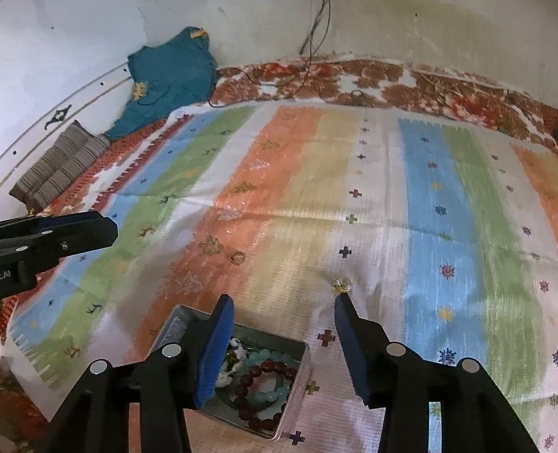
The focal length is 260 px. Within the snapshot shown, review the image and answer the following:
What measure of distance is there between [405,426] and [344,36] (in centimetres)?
103.6

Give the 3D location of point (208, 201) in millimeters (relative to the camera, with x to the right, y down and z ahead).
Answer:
(-124, -45, 442)

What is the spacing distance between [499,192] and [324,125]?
0.41 meters

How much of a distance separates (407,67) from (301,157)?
0.60 meters

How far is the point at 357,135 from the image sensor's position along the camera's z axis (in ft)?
1.72

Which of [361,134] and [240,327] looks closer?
[240,327]

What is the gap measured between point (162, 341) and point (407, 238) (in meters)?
0.33

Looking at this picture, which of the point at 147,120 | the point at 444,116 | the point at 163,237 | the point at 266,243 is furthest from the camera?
the point at 147,120

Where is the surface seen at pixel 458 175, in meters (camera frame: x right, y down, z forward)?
(0.343, -0.104, 0.402)

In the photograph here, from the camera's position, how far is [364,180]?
0.42m

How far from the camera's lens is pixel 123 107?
935 mm

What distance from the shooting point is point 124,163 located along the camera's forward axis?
0.64 m

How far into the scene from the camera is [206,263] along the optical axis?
35.2cm

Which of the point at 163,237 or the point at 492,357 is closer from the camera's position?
the point at 492,357

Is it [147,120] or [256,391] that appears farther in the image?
[147,120]

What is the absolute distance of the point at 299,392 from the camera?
193mm

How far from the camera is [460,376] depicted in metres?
0.06

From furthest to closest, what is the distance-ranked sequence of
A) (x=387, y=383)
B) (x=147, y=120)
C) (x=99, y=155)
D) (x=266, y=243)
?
(x=147, y=120)
(x=99, y=155)
(x=266, y=243)
(x=387, y=383)

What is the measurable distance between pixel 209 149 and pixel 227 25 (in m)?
0.72

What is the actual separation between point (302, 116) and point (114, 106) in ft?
2.89

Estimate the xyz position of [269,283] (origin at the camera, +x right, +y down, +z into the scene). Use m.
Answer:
(-0.011, 0.071, 0.317)

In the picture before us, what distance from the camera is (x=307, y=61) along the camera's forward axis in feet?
2.75

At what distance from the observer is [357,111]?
61.1cm
